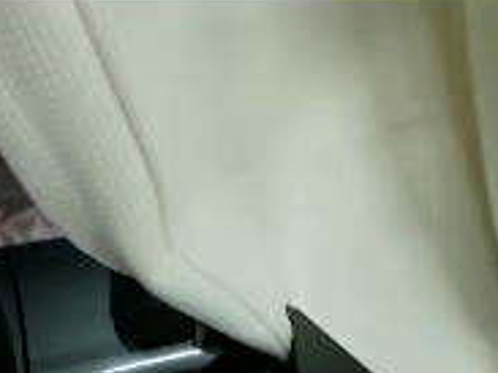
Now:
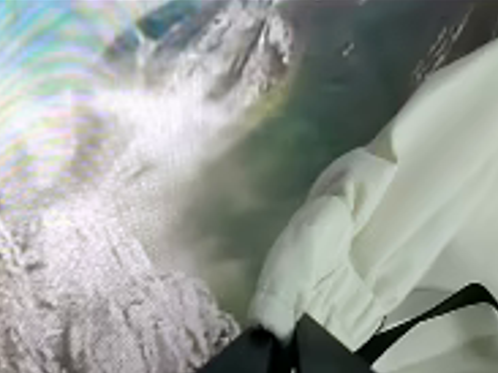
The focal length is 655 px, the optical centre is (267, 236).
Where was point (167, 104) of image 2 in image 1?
out of view
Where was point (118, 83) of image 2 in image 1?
out of view
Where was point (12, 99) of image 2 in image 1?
out of view
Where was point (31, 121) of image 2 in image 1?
out of view
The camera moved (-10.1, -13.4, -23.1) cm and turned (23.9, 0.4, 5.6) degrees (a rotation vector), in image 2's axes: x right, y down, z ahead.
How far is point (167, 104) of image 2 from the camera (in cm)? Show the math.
In image 1: out of view, so can't triangulate
Depth ≈ 23.4 cm
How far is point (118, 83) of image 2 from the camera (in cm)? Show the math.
In image 1: out of view, so can't triangulate
Depth ≈ 22.6 cm
